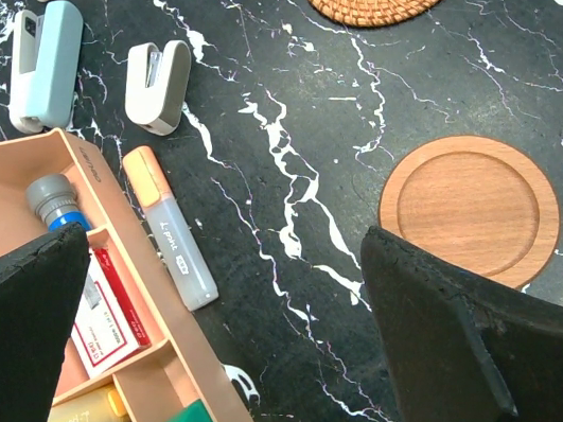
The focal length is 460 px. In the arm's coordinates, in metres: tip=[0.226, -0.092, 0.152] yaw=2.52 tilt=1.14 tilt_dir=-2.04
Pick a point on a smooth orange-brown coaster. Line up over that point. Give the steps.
Smooth orange-brown coaster: pixel (468, 204)
Where the gripper would land: (302, 258)
Error right in the image ≈ 0.094 m
Error up in the image ≈ 0.027 m
Image right, in the arm's axes = (cos(yaw), sin(yaw)) = (cos(2.52), sin(2.52)) = (-0.813, 0.582)
Image up, in the arm's axes = (-sin(yaw), cos(yaw)) = (-0.582, -0.813)
Move = error right · image right + error up · image up = 0.094 · (-0.813, 0.582) + 0.027 · (-0.582, -0.813) = (-0.092, 0.033) m
Goal = tip + move = (0.226, -0.092) + (-0.092, 0.033) = (0.134, -0.059) m
Length of the move = √((-0.092)² + 0.033²) = 0.098 m
Lined up already (within 0.02 m)? 0.098 ≥ 0.02, so no
